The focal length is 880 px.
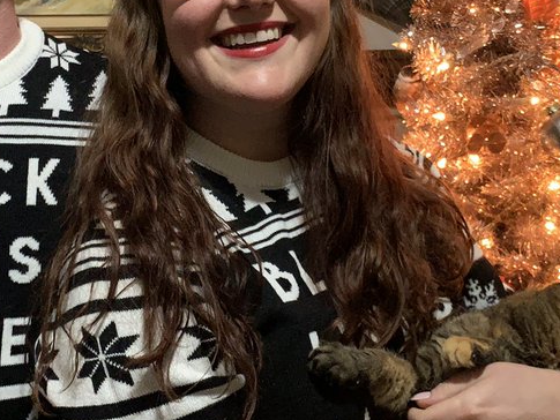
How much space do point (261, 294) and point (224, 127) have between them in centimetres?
21

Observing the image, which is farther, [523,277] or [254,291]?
[523,277]

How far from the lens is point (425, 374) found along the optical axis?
106 centimetres

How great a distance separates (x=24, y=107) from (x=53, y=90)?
5cm

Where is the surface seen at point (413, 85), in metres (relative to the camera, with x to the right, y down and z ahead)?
(0.31, -0.29, 2.00)

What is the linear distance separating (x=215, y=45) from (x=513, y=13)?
115 cm

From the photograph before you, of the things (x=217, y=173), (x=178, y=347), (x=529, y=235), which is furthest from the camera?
(x=529, y=235)

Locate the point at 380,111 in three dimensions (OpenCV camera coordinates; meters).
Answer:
(0.14, -0.13, 1.18)

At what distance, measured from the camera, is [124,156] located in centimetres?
96

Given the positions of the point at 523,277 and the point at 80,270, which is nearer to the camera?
the point at 80,270

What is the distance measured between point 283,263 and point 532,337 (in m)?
0.36

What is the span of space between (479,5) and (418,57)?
178 millimetres

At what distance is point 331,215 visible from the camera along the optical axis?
1069 millimetres

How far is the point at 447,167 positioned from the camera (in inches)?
78.0

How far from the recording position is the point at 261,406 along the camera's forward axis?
94 centimetres

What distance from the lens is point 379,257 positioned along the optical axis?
3.47 ft

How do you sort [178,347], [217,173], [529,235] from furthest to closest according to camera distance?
[529,235] → [217,173] → [178,347]

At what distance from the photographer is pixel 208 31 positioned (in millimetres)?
947

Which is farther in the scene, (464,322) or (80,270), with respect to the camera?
(464,322)

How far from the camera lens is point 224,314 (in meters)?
0.90

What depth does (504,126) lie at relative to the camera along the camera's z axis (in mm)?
1952

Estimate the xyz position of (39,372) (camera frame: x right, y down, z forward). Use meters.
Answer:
(-0.24, 0.16, 0.90)

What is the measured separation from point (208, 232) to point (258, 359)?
142 mm
